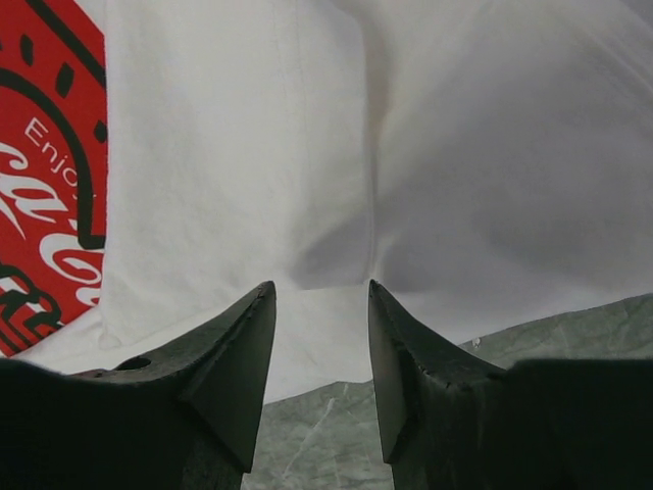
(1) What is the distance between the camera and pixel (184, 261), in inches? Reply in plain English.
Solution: The camera is 7.4 inches from pixel (184, 261).
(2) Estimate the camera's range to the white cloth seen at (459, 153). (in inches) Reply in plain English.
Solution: Around 5.1 inches.
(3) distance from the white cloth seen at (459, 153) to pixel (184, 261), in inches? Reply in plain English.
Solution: Approximately 5.2 inches.
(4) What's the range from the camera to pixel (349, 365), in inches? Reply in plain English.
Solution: Estimated at 7.5 inches.
